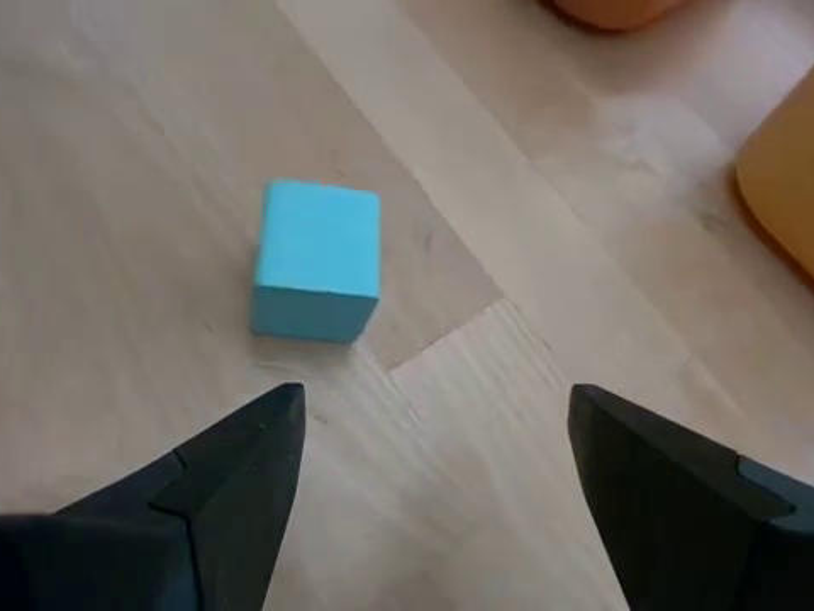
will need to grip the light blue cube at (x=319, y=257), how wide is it Roughly 2.8 cm.
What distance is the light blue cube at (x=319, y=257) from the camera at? Roughly 13.1 cm.
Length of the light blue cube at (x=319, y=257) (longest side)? Roughly 4.0 cm.
